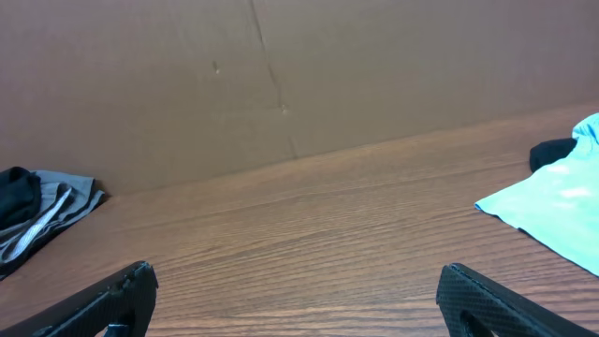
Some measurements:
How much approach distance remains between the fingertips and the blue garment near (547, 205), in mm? 217
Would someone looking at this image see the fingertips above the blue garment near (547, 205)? no
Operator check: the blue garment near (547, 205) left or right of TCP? right
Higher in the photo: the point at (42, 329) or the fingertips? the fingertips
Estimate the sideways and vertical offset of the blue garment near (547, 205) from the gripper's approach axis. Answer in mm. right by 278; down by 106
